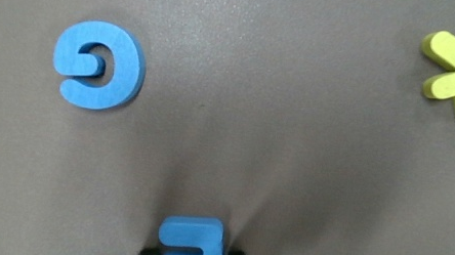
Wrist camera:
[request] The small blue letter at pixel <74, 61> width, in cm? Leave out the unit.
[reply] 3.0
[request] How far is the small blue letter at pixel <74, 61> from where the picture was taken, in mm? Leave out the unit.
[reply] 141
